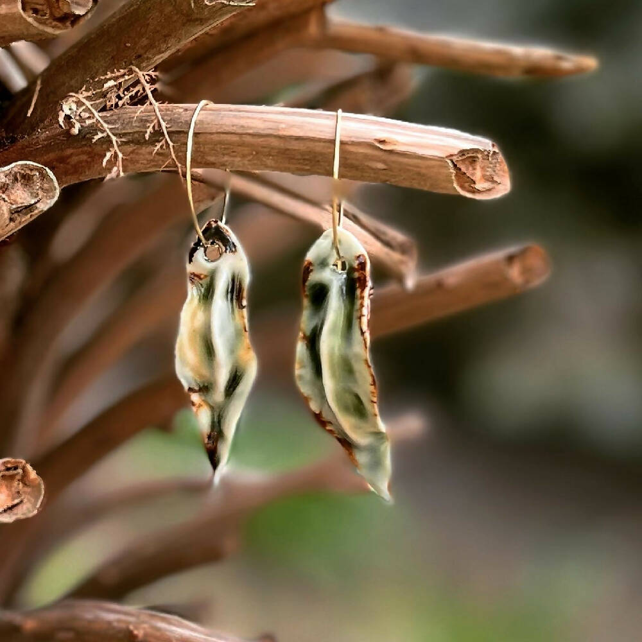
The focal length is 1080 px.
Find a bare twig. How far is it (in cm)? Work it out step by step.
Location: (422, 299)
Endpoints: (255, 348), (548, 260)
Size in the image = √((548 − 255)² + (348 − 260)²) = 306 px
Actual size ≈ 6.2 cm
Distance = focal length × actual size ÷ size in the image = 1080 × 6.2 ÷ 306 = 21.9 cm
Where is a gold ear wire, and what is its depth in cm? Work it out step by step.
Location: (336, 187)
Endpoints: (337, 109), (337, 258)
Size in the image = 258 − 109 = 149 px
Actual size ≈ 2.1 cm
Distance = focal length × actual size ÷ size in the image = 1080 × 2.1 ÷ 149 = 15.2 cm
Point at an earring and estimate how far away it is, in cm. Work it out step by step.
Location: (343, 347)
Endpoints: (337, 113), (375, 492)
Size in the image = √((375 − 337)² + (492 − 113)²) = 381 px
Actual size ≈ 5.5 cm
Distance = focal length × actual size ÷ size in the image = 1080 × 5.5 ÷ 381 = 15.6 cm
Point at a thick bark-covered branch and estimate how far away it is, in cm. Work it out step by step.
Location: (451, 51)
Endpoints: (311, 41), (594, 68)
Size in the image = √((594 − 311)² + (68 − 41)²) = 284 px
Actual size ≈ 5.9 cm
Distance = focal length × actual size ÷ size in the image = 1080 × 5.9 ÷ 284 = 22.4 cm
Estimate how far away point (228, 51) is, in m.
0.207
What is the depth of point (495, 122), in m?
0.327
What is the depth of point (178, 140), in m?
0.153
